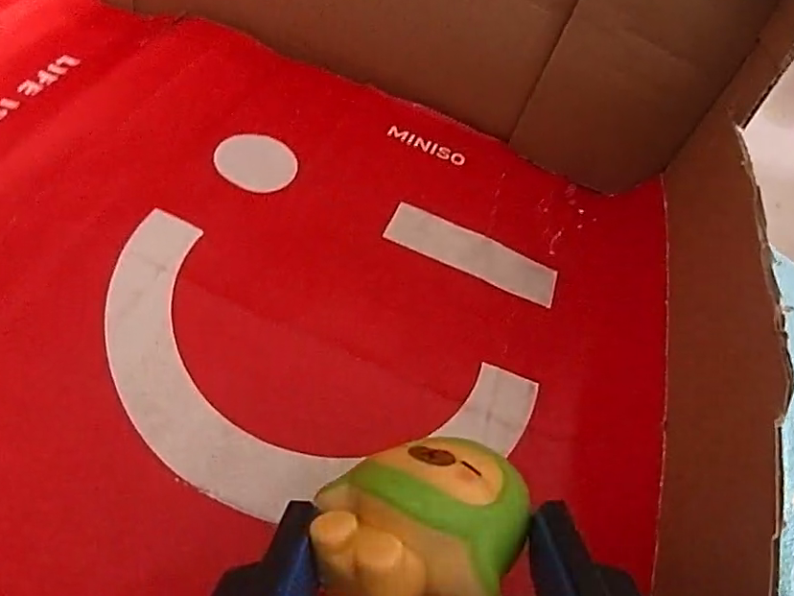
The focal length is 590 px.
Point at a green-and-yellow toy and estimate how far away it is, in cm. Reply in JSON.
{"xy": [420, 531], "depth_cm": 10.3}
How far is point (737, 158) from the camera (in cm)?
16.7
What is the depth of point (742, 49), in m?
0.178
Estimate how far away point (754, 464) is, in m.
0.107
